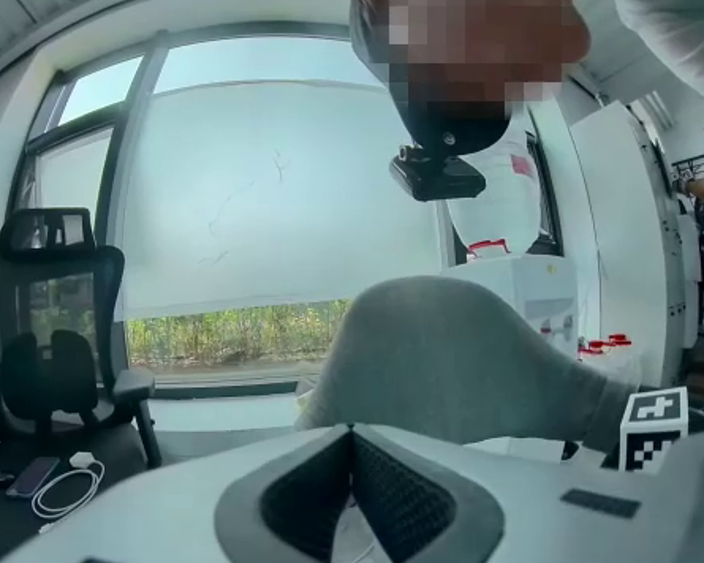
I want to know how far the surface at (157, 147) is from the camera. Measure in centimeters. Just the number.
93.6
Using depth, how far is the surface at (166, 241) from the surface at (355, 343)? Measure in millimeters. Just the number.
1097
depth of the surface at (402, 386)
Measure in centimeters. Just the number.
28.4
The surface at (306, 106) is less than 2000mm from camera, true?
Yes
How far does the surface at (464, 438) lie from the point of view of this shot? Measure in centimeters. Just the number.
29.4
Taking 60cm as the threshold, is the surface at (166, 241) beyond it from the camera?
Yes
